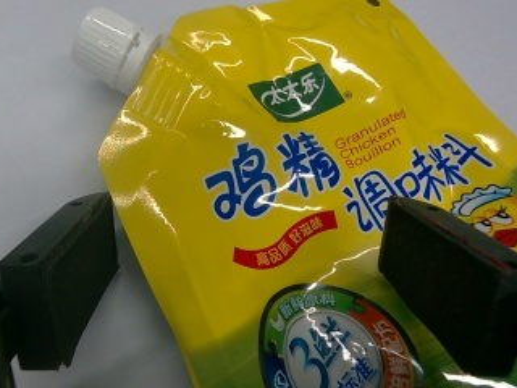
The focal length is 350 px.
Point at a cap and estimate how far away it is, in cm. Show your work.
Location: (113, 46)
Endpoints: (78, 32), (145, 66)
Size in the image = √((145 − 78)² + (66 − 32)²) = 75 px
Physical size ≈ 2.1 cm
Depth = focal length × physical size ÷ size in the image = 350 × 2.1 ÷ 75 = 9.8 cm
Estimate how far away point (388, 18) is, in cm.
15.2
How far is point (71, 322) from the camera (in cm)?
6.8
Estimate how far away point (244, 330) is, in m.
0.089
